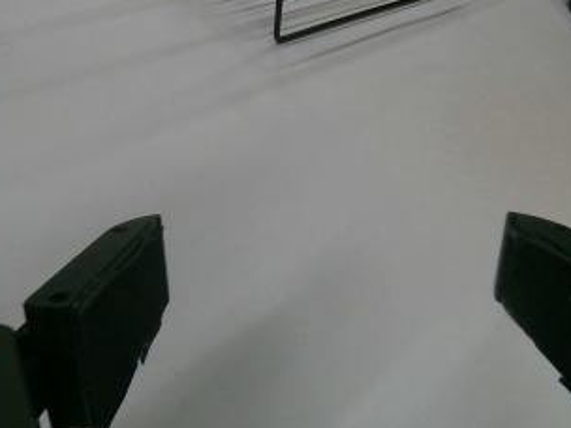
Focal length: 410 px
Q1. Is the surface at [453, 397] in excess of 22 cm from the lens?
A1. No

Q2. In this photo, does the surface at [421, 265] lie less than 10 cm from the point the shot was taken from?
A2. No

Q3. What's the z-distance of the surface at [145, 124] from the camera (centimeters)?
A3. 22 cm

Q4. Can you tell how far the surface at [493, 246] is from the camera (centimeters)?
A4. 19 cm

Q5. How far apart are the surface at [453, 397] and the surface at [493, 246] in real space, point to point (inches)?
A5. 3 in

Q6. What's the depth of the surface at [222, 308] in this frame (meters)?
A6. 0.15 m

